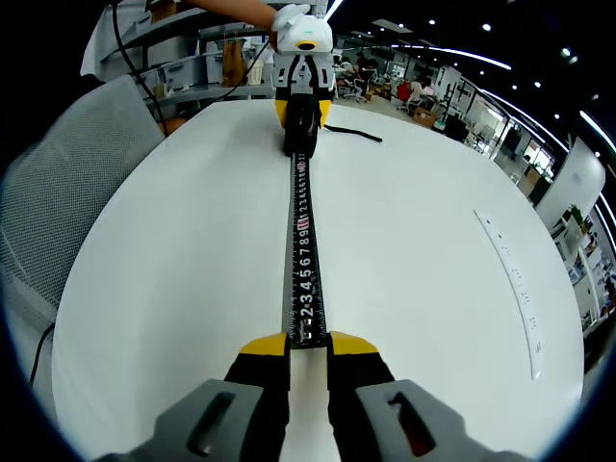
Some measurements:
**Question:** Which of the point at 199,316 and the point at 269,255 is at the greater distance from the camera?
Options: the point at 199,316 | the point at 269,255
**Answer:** the point at 269,255

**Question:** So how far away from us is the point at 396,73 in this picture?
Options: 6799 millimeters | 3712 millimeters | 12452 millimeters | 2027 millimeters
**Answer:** 3712 millimeters

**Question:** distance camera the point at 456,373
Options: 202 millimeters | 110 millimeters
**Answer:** 110 millimeters

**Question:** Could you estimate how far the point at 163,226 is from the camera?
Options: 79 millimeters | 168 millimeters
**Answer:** 168 millimeters

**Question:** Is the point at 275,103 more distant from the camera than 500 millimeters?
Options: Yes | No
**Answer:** No

